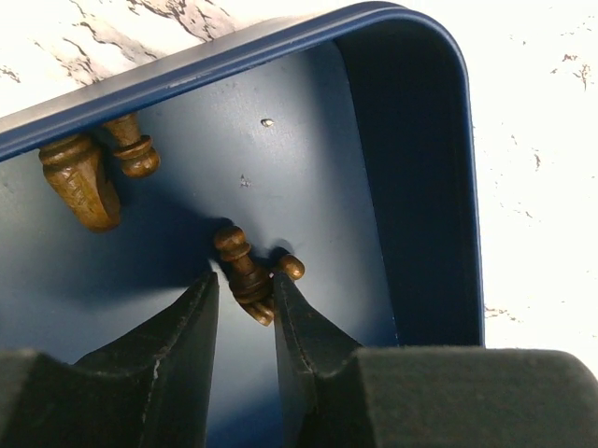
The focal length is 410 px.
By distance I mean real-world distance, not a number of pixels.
Work out how far the point at x=200, y=342 is from the point at x=27, y=73. Roughly is fine.
Answer:
roughly 0.09 m
In the actual world, the point at x=17, y=336 is how far from the point at x=434, y=234? Roughly is fine.
Answer:
roughly 0.14 m
Tell me how far it is between the point at x=86, y=324 and the point at x=520, y=283. Roughly is fine.
Answer:
roughly 0.22 m
Who's closer to the camera, the point at x=86, y=324 or the point at x=27, y=73?
Answer:
the point at x=27, y=73
In terms of distance from the camera, does the point at x=263, y=322 exceed the point at x=434, y=234? Answer yes or no.
Answer:
yes
